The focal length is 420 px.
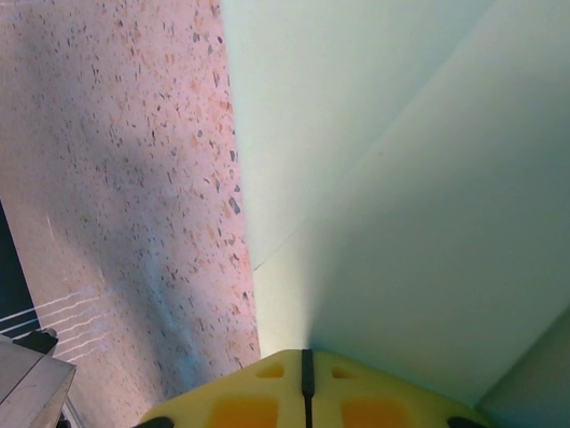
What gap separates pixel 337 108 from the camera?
0.069 meters

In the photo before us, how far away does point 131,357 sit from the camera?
0.235 meters

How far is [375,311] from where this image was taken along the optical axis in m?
0.074

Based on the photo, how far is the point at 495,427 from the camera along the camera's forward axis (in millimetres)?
61

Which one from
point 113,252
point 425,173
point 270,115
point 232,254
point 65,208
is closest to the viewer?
point 425,173

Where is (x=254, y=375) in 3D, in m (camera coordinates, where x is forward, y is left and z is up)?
(0.077, 0.005, -0.030)

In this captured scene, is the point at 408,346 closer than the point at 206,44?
Yes

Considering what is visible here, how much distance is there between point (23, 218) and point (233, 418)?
467mm

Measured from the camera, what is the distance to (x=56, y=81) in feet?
0.668

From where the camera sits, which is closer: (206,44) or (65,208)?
(206,44)

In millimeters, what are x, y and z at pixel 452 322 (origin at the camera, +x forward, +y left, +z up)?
(62, -25, -16)

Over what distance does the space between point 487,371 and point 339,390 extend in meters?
0.024

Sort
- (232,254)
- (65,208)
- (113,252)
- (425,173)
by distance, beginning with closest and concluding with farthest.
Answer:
(425,173), (232,254), (113,252), (65,208)

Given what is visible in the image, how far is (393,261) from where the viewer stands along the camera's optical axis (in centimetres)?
6.8

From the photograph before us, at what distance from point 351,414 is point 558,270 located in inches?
1.56

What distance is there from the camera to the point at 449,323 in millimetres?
63

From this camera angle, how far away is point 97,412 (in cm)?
41.1

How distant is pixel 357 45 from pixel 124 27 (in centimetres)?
9.3

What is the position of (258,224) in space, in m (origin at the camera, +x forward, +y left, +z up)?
(0.097, 0.006, -0.002)

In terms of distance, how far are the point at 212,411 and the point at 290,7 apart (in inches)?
2.66

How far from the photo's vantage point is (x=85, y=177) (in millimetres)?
209

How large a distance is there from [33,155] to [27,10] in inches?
4.77

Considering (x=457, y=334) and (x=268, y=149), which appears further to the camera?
(x=268, y=149)
